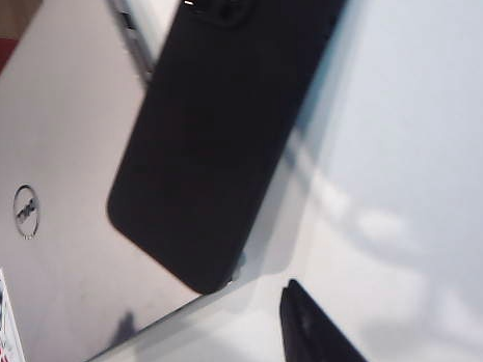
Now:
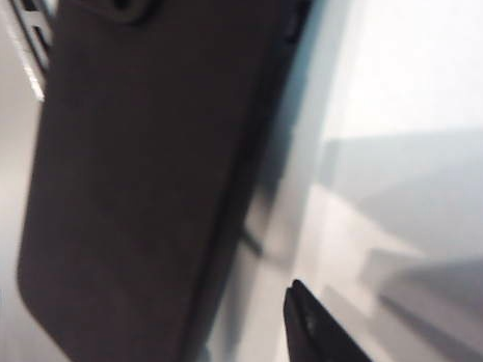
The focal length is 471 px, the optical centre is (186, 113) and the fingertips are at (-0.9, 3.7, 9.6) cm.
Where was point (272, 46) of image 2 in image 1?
[316, 38]
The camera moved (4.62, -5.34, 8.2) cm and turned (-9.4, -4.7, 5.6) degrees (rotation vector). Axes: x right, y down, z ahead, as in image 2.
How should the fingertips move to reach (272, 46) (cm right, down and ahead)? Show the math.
In image 1: (316, 38)
Lens distortion: small
Without the rotation = (316, 38) rotated by (9.4, 4.7, -5.6) degrees = (353, -63)
Disparity in y = -63 − 46 = -109 px
Pixels from centre = -63 − 113 = -176 px
Depth = (focal length × move down − pixels from centre × move ahead) ÷ disparity = (471 × (-5.34) − (-176) × 8.2) ÷ (-109) = (-2515.14 − (-1443.2)) ÷ (-109) = -1071.94 ÷ (-109) = 9.8 cm
Right of the camera = (x − centre x) × depth ÷ focal length = (272 − 186) × 9.8 ÷ 471 = 1.8 cm
Down from the camera = (y − centre y) × depth ÷ focal length = (46 − 113) × 9.8 ÷ 471 = -1.4 cm
From the fingertips = (right, down, depth) − fingertips = (1.8, -1.4, 9.8) − (-0.9, 3.7, 9.6) = (2.7, -5.1, 0.2) cm
Would the fingertips close on that exact spot? no
